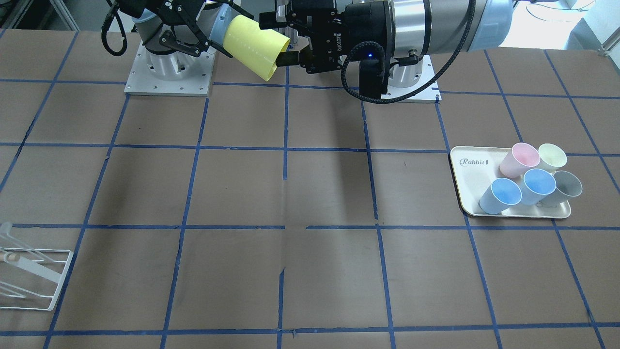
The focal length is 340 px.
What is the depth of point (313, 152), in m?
0.965
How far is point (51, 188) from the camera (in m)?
0.873
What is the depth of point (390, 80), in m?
1.085
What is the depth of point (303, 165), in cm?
94.6
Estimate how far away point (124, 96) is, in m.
1.038
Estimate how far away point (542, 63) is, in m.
1.205
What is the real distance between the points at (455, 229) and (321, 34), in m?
0.638
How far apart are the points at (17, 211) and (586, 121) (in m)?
1.646
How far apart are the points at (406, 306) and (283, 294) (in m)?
0.283
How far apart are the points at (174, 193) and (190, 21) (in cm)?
51.0
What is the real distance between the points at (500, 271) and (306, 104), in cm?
69.6
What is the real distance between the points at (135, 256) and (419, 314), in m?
0.673
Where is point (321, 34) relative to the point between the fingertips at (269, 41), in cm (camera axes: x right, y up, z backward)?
7.5, -0.7, 4.1
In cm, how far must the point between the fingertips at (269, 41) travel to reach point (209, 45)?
9.8
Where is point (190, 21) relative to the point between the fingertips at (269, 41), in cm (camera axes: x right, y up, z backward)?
-11.4, 2.6, 0.8
